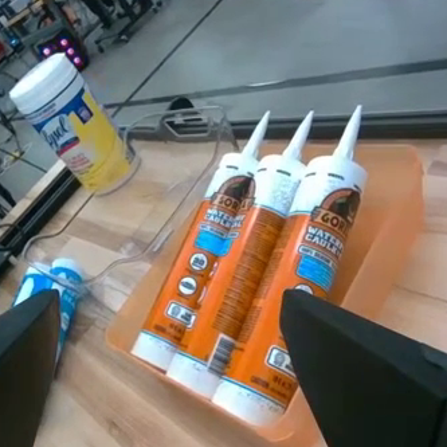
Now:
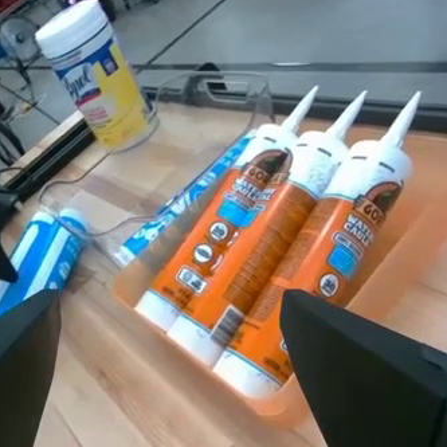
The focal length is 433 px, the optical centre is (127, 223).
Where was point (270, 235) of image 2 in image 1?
[247, 259]
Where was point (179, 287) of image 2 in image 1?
[170, 323]
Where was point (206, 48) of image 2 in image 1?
[180, 79]
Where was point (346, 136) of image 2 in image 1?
[302, 154]
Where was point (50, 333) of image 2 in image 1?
on the gripper
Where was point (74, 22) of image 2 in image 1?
[44, 77]
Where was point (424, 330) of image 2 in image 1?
[416, 334]
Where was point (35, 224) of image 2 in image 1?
[30, 278]
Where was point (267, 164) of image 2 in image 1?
[234, 190]
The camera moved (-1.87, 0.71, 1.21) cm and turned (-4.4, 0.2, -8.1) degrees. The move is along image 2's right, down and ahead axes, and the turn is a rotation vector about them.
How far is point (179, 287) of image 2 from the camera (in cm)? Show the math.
In image 1: (170, 323)
Lens distortion: small
Corrected for the turn = (170, 323) rotated by (4.4, -0.2, 8.1) degrees = (156, 293)
Disparity in x = 156 - 179 = -23 px
Pixels from centre = 156 - 127 = 29 px
Depth = (focal length * move right - pixels from centre * move ahead) / disparity = (433 * (-1.87) - 29 * 1.21) / (-23) = (-809.71 - 35.09) / (-23) = -844.8 / (-23) = 36.7 cm
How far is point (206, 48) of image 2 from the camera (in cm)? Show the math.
In image 1: (180, 79)
Lens distortion: small
Corrected for the turn = (180, 79) rotated by (4.4, -0.2, 8.1) degrees = (203, 50)
Disparity in x = 203 - 206 = -3 px, too small to triangulate
Depth ~ 304.0 cm
